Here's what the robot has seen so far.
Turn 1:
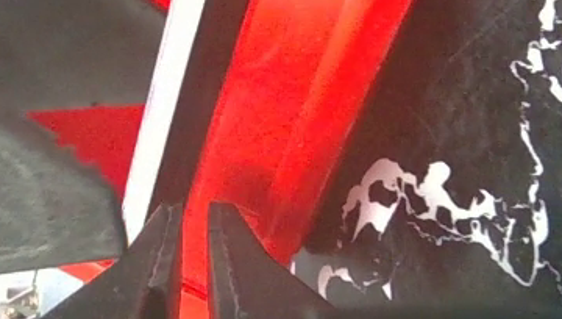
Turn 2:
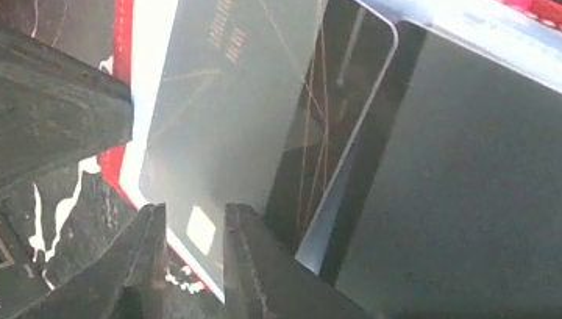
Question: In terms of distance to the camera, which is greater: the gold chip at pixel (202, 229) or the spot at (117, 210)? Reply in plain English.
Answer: The spot at (117, 210) is further.

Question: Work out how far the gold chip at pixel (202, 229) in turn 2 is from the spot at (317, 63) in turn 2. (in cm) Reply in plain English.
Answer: Looks like 6cm.

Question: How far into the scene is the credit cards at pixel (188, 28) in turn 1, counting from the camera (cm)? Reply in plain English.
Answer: 13cm, roughly.

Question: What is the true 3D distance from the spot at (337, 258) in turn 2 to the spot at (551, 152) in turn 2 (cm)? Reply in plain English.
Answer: About 5cm, straight-line.

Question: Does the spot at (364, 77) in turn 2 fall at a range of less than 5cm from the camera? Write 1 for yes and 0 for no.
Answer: 0

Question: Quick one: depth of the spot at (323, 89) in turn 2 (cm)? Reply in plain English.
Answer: About 13cm from the camera.

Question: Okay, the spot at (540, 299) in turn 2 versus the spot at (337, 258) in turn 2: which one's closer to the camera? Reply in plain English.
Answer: The spot at (540, 299) in turn 2, by the look of it.

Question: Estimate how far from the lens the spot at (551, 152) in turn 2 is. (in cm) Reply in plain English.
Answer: 11cm or so.

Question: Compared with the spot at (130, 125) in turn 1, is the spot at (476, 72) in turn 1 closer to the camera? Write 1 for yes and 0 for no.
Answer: 1

